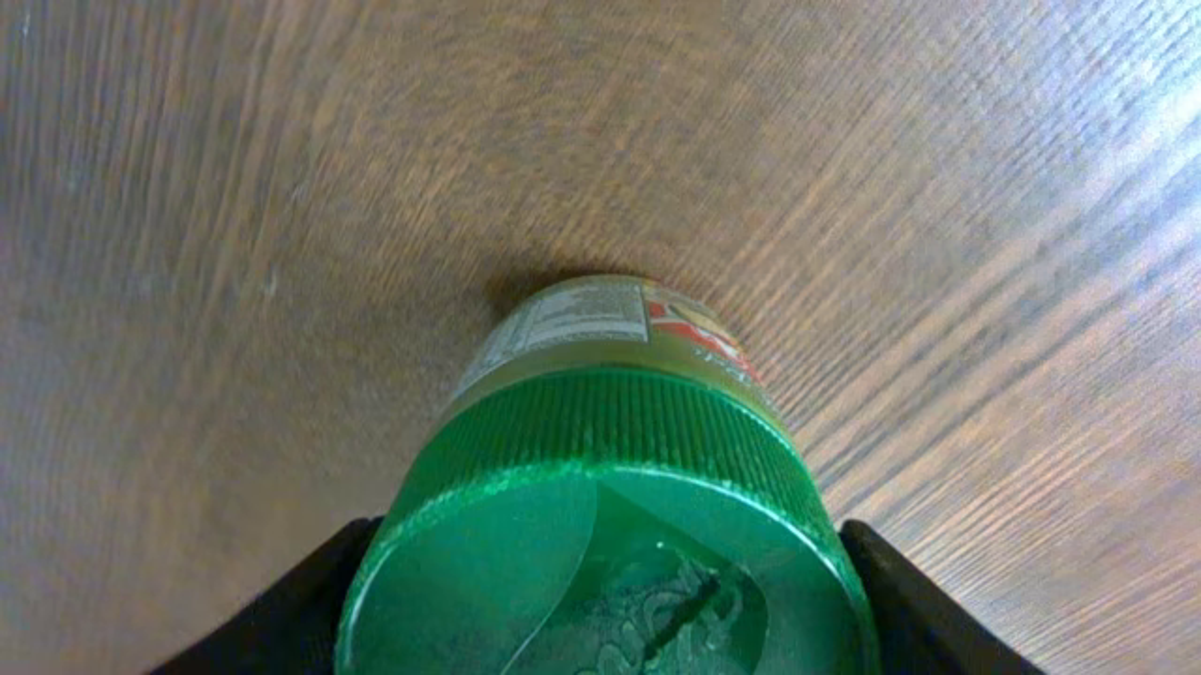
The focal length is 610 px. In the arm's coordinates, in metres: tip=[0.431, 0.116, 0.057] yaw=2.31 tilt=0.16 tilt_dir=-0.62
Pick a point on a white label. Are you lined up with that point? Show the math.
White label: at (593, 310)
Spot straight below the gripper: (636, 362)
Error right in the picture ≈ -0.005 m
Error up in the picture ≈ 0.029 m
Picture right, in the arm's axes = (cos(yaw), sin(yaw)) = (cos(2.31), sin(2.31)) = (-0.674, 0.739)
Picture up, in the arm's axes = (-sin(yaw), cos(yaw)) = (-0.739, -0.674)
Move = error right × picture right + error up × picture up = -0.005 × (-0.674, 0.739) + 0.029 × (-0.739, -0.674) = (-0.018, -0.023) m
New position = tip + move = (0.431, 0.116) + (-0.018, -0.023) = (0.413, 0.093) m
Distance to move = √((-0.018)² + (-0.023)²) = 0.029 m
Lined up (within 0.02 m)? 0.029 ≥ 0.02, so no
